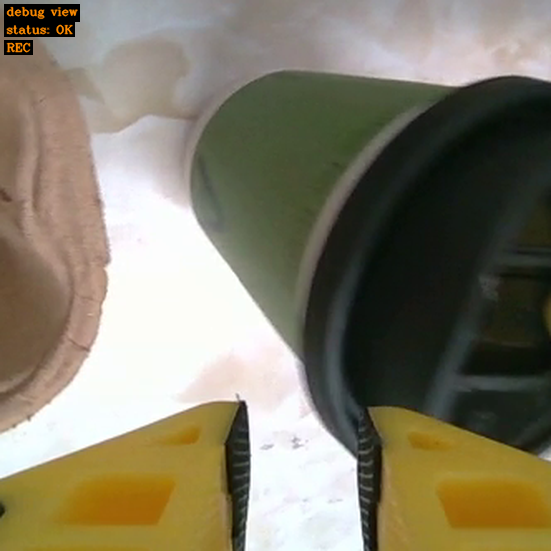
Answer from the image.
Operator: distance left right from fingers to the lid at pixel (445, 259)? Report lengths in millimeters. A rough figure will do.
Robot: Right 23 millimeters.
